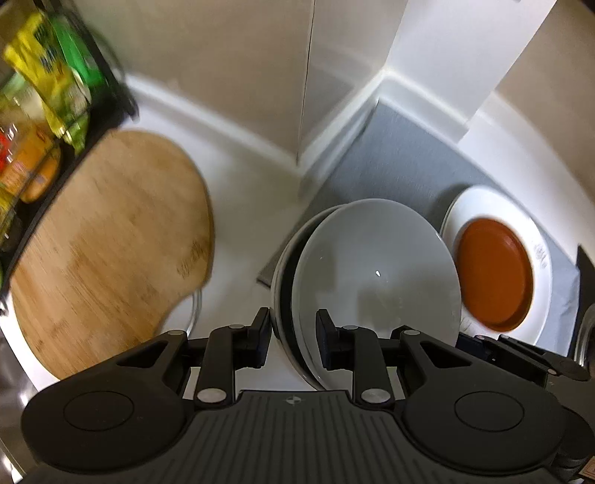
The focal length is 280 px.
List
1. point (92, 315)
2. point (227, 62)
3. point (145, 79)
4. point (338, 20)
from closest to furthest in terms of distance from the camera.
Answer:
point (338, 20), point (227, 62), point (92, 315), point (145, 79)

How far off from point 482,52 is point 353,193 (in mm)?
255

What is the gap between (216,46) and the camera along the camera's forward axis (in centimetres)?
17.9

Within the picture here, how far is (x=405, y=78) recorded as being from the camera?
0.321m

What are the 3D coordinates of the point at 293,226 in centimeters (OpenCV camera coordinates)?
(-0.1, -2.6, 31.0)

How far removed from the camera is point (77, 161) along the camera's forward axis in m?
0.301

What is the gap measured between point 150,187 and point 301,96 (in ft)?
0.706

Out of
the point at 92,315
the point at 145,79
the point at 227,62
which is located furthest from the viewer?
the point at 145,79

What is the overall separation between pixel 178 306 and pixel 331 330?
22.5 cm

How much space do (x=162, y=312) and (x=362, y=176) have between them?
276mm

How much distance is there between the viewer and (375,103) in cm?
34.3

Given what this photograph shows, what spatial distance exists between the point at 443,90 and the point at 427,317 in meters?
0.322

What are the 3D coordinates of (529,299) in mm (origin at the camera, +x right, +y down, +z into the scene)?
(322, 68, 277)

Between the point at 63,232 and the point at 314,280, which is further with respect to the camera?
the point at 63,232

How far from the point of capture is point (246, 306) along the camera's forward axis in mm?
286

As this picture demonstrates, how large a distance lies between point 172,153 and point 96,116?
159 millimetres

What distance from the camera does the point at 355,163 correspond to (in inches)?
12.84

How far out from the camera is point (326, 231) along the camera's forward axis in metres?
0.154

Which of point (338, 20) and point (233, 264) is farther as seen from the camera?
point (233, 264)

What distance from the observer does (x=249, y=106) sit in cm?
23.5

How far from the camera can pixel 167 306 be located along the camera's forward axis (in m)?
0.268

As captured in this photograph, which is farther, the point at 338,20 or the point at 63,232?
the point at 63,232

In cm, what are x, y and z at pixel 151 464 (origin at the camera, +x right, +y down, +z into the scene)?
(-2.7, 4.0, 3.6)
